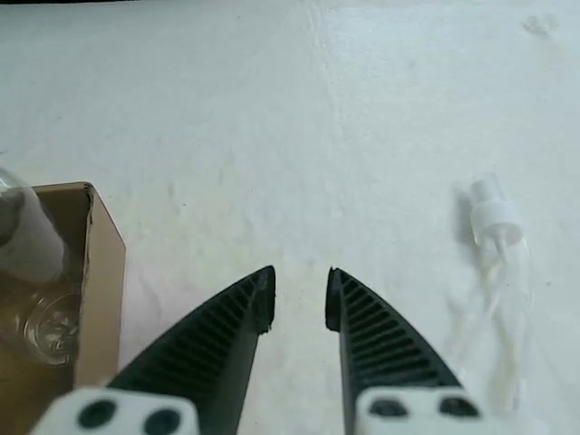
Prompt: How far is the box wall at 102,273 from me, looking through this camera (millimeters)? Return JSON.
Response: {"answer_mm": 169}

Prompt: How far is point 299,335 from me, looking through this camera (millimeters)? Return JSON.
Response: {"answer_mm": 195}

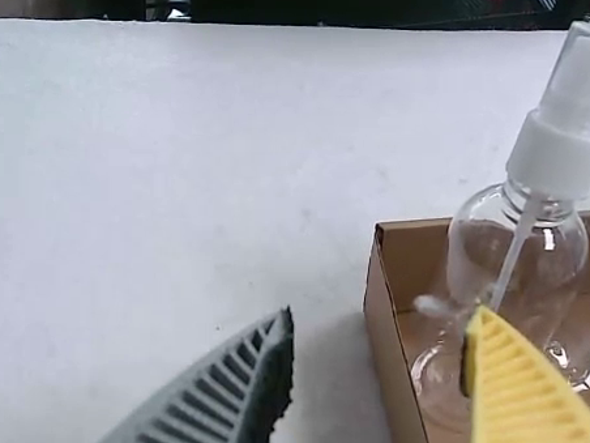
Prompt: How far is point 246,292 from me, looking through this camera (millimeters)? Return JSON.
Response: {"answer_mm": 277}

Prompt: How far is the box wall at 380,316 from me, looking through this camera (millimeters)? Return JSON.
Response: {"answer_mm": 231}

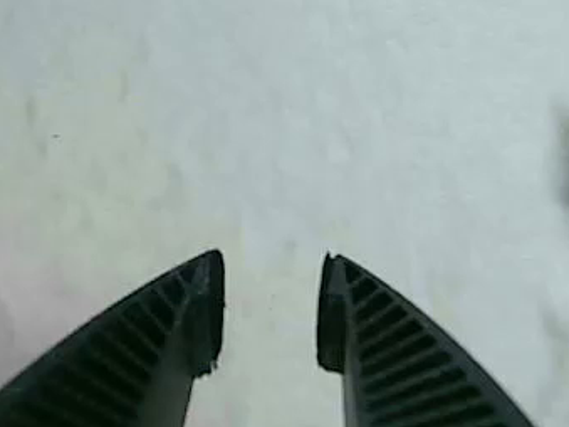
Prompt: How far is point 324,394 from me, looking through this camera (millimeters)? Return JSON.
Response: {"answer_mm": 197}

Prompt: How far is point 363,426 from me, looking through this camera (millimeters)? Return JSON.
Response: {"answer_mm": 94}

